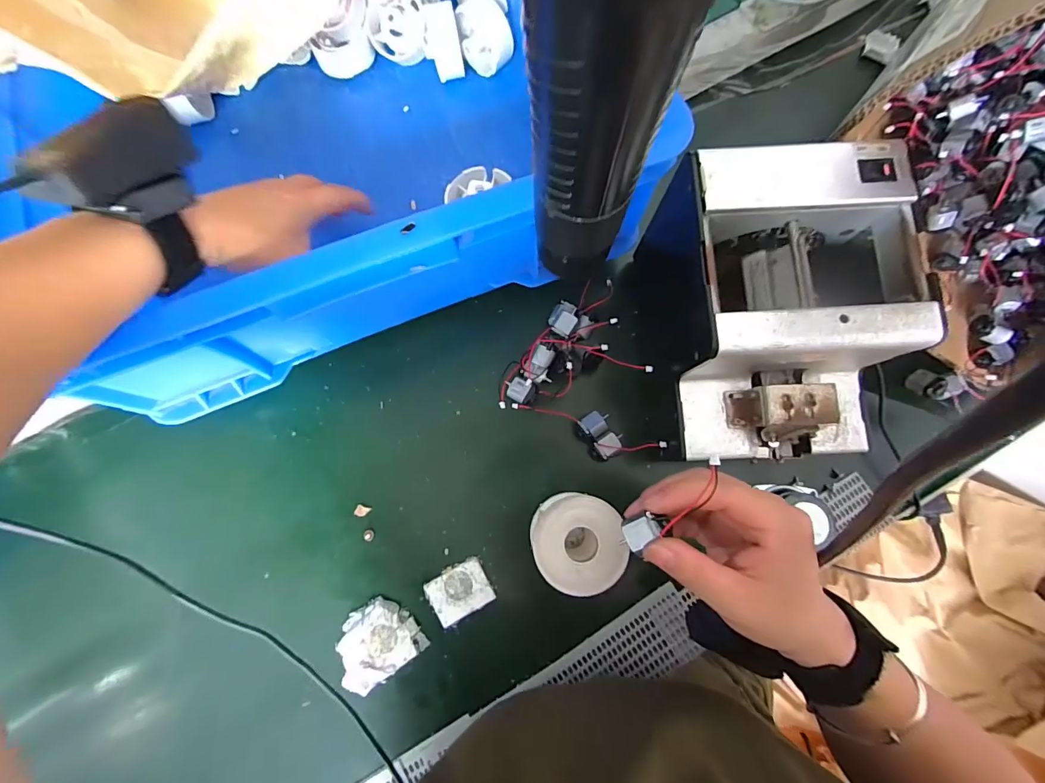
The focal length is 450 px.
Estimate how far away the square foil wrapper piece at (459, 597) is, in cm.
35.0
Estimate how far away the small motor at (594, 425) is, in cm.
37.1
